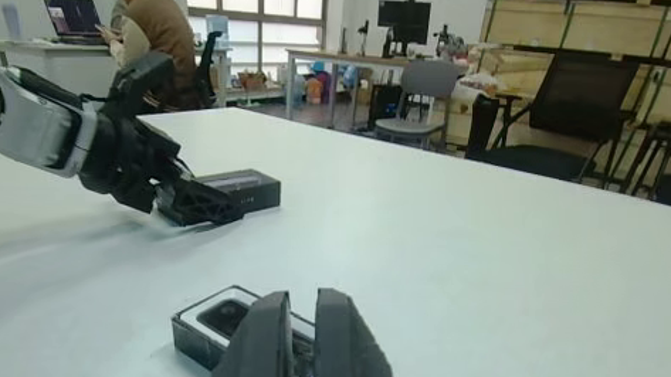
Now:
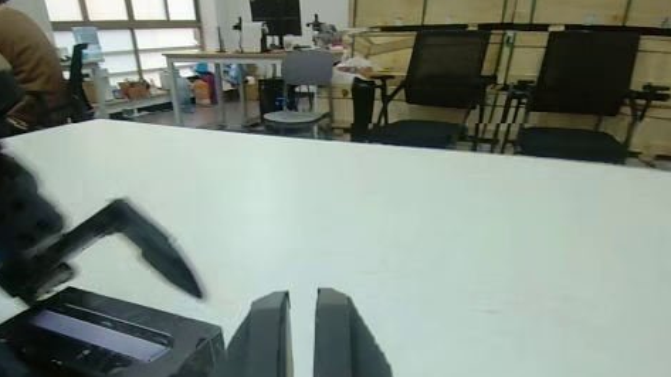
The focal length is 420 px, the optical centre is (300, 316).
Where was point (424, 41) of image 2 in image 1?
[560, 66]
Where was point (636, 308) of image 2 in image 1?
out of view
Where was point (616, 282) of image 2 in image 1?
out of view
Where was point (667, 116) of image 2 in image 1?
out of view
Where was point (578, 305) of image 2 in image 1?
out of view
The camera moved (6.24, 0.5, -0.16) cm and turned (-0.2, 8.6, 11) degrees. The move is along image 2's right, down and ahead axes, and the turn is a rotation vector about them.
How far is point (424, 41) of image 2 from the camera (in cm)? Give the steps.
Match in image 1: (560, 66)
Lens distortion: small
Corrected for the turn = (560, 66) rotated by (0.2, -8.6, -11) degrees = (433, 45)
Disparity in x = 433 - 424 = 9 px, too small to triangulate
Estimated depth ≈ 264.2 cm
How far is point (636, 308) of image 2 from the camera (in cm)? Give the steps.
Match in image 1: out of view, so can't triangulate
Estimated depth ≈ 25.2 cm
